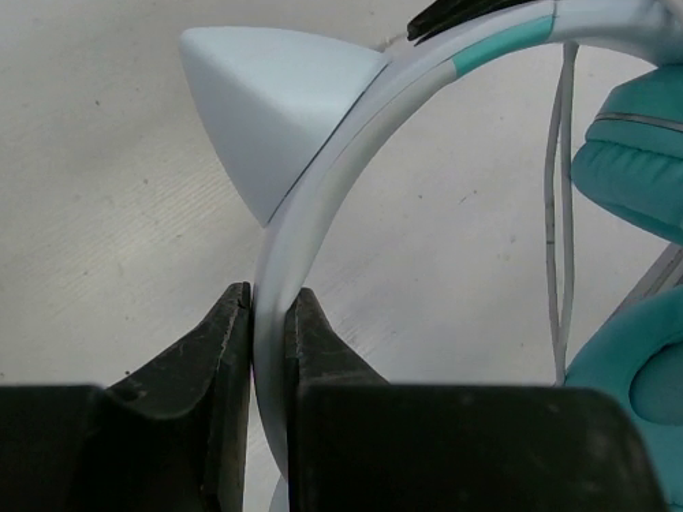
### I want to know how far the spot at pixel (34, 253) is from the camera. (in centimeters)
28.0

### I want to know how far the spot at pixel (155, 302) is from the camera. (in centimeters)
30.5

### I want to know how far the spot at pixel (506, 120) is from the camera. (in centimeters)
44.8

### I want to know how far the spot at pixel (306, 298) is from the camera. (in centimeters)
13.3

